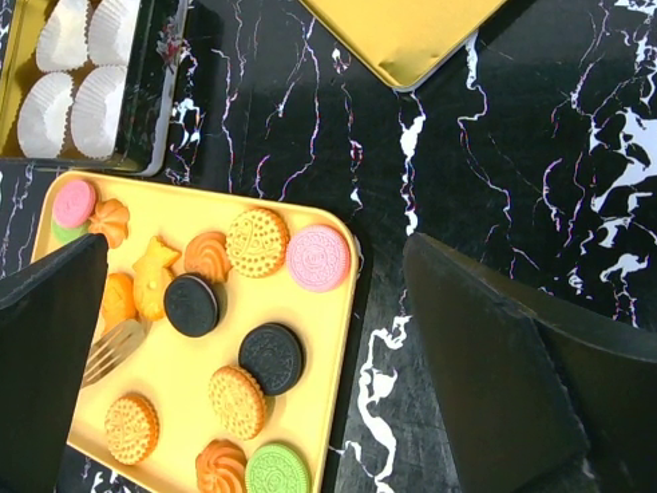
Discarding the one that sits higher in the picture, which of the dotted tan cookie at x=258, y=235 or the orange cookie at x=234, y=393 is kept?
The orange cookie
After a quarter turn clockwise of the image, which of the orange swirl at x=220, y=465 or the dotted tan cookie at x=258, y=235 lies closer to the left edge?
The orange swirl
